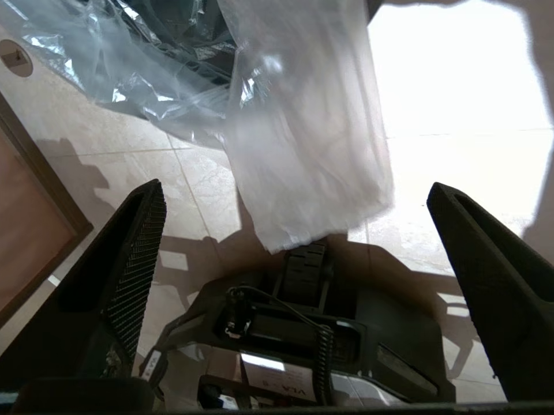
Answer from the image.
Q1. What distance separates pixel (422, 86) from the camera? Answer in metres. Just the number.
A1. 0.457

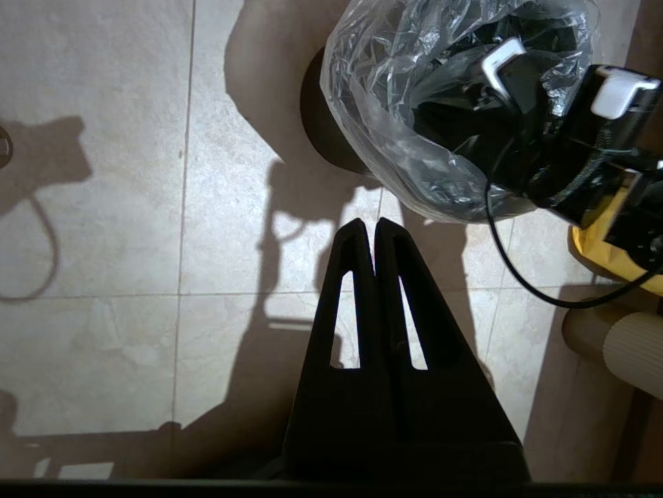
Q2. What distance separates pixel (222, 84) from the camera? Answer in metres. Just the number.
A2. 0.594

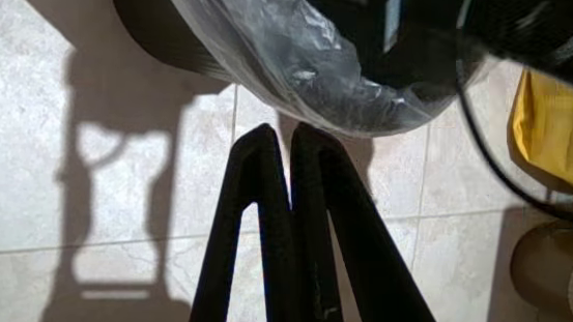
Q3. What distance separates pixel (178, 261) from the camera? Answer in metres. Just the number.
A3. 0.735

